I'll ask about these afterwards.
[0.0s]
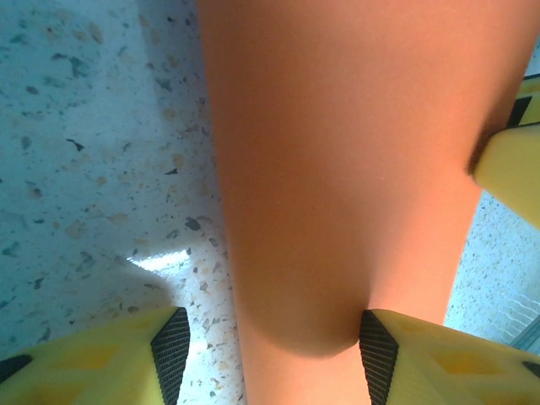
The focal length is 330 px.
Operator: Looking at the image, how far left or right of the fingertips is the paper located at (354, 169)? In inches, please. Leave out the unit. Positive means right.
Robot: 0.7
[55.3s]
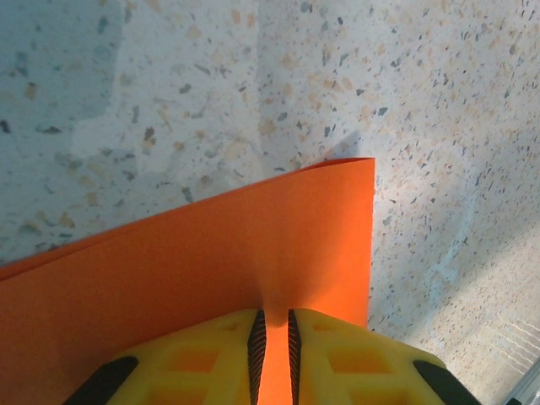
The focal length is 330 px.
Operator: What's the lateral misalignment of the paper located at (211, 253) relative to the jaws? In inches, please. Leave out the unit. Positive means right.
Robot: -0.6
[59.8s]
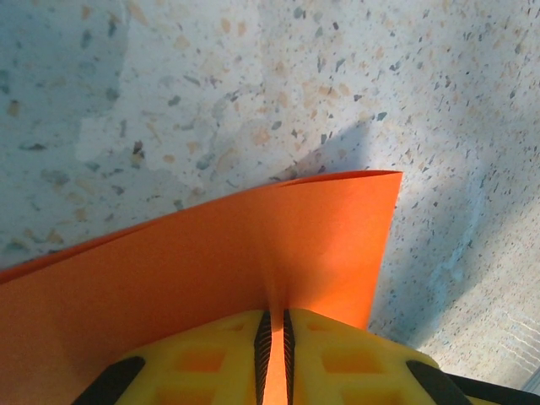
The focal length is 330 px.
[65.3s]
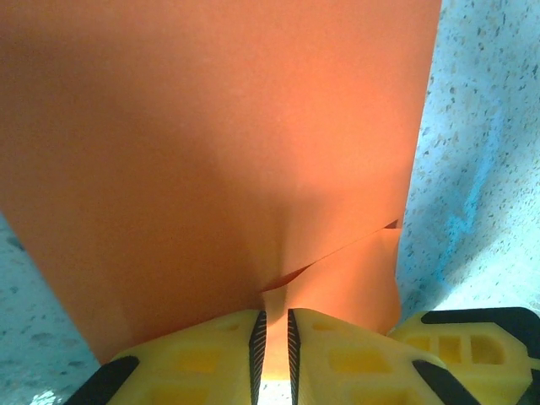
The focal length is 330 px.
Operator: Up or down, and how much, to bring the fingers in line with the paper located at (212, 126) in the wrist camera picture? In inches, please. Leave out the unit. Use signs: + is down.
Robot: -2.2
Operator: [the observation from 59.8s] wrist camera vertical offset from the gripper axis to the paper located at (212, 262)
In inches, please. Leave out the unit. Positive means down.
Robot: -1.0
